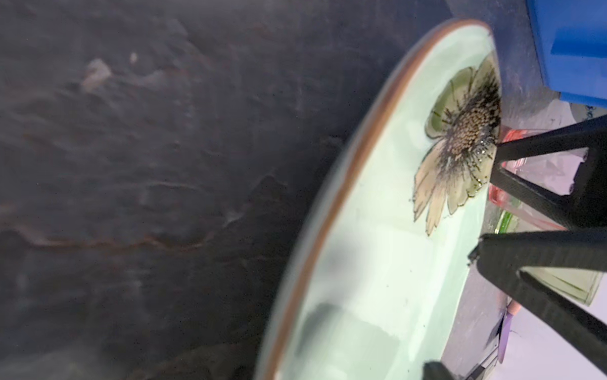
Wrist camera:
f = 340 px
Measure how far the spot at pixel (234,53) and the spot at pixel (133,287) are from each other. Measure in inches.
Straight-line distance, the spot at pixel (234,53) to the spot at pixel (133,287): 2.2 in.

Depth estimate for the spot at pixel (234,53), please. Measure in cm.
In camera coordinates, the spot at pixel (234,53) has a depth of 8.3 cm.

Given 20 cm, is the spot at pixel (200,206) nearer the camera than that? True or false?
True

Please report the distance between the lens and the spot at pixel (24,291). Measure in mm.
The camera is separated from the spot at pixel (24,291) by 68 mm.

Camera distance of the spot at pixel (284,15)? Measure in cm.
From where the picture was taken, the spot at pixel (284,15) is about 8.9 cm away.

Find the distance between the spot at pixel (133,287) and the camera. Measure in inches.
From the lens, the spot at pixel (133,287) is about 3.3 in away.

